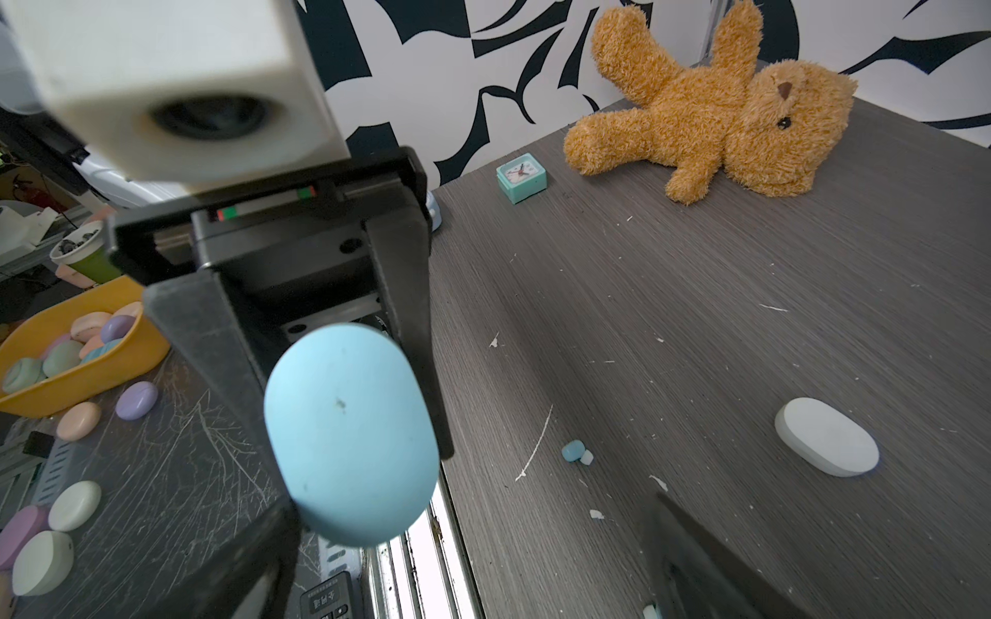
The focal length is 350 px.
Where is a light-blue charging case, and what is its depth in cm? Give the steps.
Pixel: (352, 439)
Edges: (315, 330), (388, 539)
Size in the image = sqrt((388 - 315)^2 + (539 - 330)^2) = 221 px
Actual size ≈ 5.8 cm
Depth = focal length * actual size / size in the image = 350 * 5.8 / 221 = 9.2 cm
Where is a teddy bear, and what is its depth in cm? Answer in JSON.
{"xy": [762, 125], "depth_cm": 39.3}
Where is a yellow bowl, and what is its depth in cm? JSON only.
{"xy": [139, 353], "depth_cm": 48.5}
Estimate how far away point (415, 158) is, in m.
0.131
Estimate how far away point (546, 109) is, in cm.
66.2
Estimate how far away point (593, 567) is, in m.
0.278
